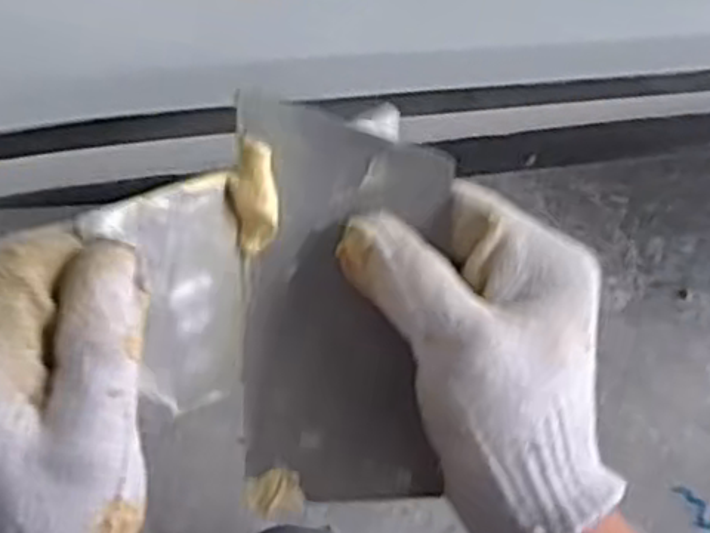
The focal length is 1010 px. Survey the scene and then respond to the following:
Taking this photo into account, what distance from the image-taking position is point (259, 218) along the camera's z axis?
1.126ft

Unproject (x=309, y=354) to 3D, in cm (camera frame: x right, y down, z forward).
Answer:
(-1.7, 3.2, 35.7)

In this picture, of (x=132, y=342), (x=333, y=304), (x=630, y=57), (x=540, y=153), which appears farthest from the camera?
(x=540, y=153)

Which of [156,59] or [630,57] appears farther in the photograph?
[630,57]

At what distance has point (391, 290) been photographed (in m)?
0.34

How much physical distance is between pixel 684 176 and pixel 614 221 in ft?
0.35

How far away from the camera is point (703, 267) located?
1.17 meters

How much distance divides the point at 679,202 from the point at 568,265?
901mm

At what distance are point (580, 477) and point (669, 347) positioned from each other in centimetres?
81.7

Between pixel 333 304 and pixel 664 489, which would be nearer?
pixel 333 304

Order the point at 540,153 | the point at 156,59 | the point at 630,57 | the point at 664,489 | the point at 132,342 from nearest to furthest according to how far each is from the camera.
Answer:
the point at 132,342, the point at 156,59, the point at 630,57, the point at 540,153, the point at 664,489

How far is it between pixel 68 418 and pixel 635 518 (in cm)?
84.4

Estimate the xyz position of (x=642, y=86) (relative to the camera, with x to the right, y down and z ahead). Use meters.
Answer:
(0.189, -0.117, 0.705)

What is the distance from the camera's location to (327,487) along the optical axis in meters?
0.36

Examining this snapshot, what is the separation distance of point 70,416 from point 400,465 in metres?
0.13

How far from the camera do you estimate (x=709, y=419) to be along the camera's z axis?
1084 millimetres

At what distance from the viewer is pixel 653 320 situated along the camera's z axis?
1123 mm

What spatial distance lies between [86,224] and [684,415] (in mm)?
896

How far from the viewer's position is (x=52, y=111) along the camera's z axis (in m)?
0.59

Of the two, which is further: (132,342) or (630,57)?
(630,57)

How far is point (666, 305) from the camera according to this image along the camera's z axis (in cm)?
113.6

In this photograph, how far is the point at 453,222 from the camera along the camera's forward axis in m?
0.35

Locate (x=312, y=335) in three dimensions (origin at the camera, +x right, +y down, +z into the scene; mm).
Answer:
(-16, 25, 357)
